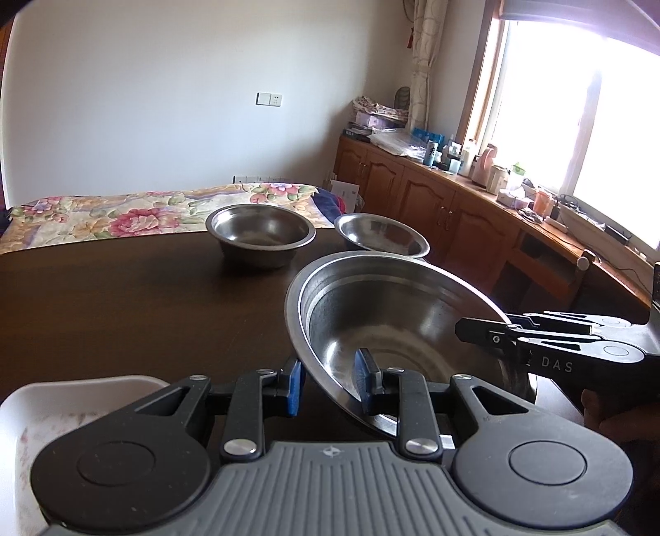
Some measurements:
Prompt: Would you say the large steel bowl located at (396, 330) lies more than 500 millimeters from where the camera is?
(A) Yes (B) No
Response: B

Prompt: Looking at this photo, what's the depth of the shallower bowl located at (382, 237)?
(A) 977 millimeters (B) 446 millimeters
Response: B

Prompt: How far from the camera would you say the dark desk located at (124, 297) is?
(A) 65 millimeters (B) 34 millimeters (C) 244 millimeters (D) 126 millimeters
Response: C

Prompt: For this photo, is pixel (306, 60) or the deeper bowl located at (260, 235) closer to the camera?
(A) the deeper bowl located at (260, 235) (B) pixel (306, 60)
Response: A

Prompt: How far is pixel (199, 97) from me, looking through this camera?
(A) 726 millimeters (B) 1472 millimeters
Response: B

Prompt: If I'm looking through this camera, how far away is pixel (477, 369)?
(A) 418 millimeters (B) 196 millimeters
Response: B

